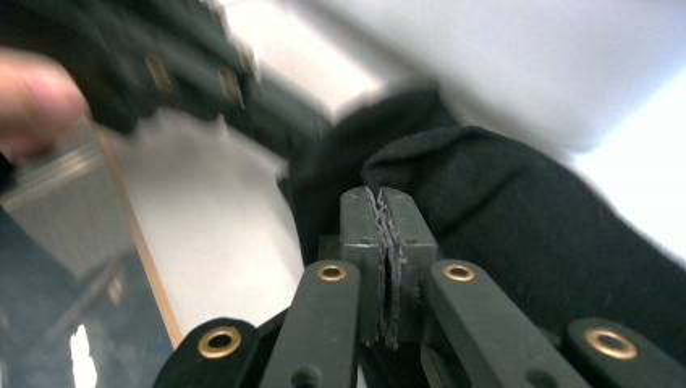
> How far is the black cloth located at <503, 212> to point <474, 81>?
0.073 m
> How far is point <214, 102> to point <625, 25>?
0.132 m
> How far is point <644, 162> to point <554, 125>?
0.046 m
